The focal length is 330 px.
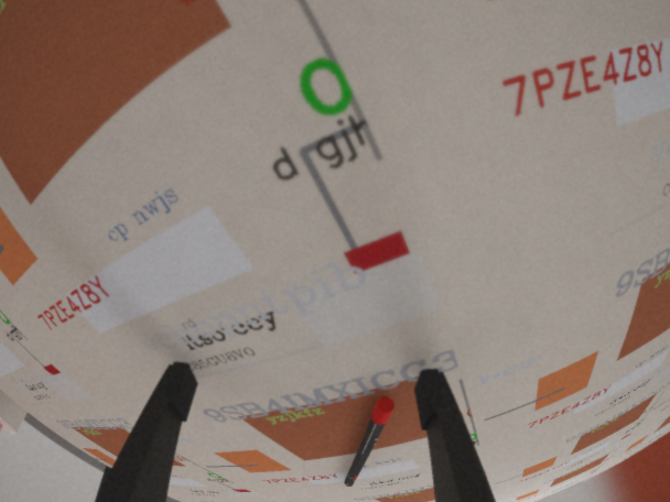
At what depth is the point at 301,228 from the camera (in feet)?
0.30

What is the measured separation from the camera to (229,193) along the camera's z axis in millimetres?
84

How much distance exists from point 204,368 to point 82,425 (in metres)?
0.20

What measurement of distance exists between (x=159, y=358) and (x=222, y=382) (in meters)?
0.03

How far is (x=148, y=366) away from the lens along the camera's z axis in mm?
130

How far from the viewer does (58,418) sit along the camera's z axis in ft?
0.64

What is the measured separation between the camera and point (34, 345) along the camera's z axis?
0.13 metres

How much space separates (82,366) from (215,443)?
0.10 m

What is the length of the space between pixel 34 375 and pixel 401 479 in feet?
0.97

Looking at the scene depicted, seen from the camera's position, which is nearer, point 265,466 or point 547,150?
point 547,150

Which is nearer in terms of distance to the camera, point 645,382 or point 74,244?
point 74,244

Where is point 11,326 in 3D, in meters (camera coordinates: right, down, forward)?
(-0.189, 0.044, 0.123)

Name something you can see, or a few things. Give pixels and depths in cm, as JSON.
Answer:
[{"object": "pencil", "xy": [370, 437], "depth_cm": 15.0}]

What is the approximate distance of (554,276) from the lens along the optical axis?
0.10 metres

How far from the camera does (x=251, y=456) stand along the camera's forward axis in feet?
0.62

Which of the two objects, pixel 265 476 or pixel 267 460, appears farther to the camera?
pixel 265 476

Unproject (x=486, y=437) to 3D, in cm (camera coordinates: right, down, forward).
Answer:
(10.2, 12.4, 18.0)

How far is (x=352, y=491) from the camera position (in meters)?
0.24
